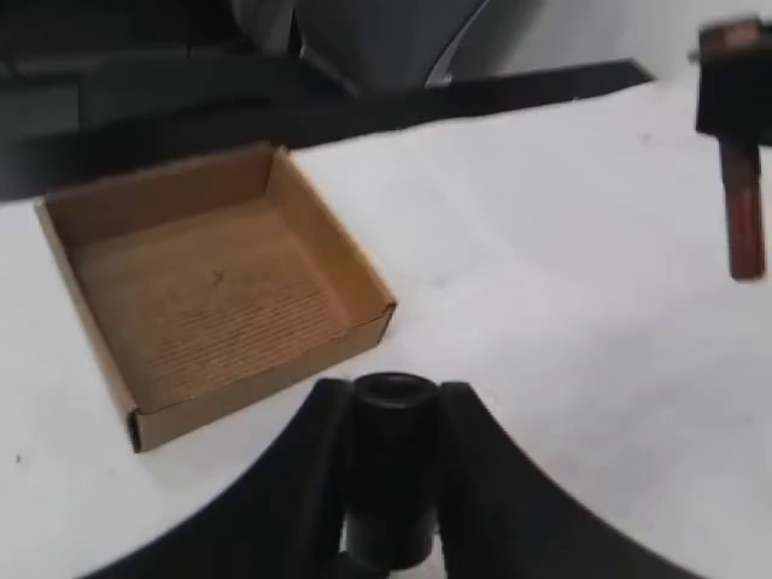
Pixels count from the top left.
**Question:** Do you know how wide the cardboard box at x=259, y=386 is?
**Answer:** 6.4 inches

**Question:** From this vantage point, how far off is the cardboard box at x=259, y=386?
**Answer:** 12.9 inches

**Question:** From this vantage point, how far off is the upright black sleeve at x=389, y=477?
**Answer:** 4.2 inches

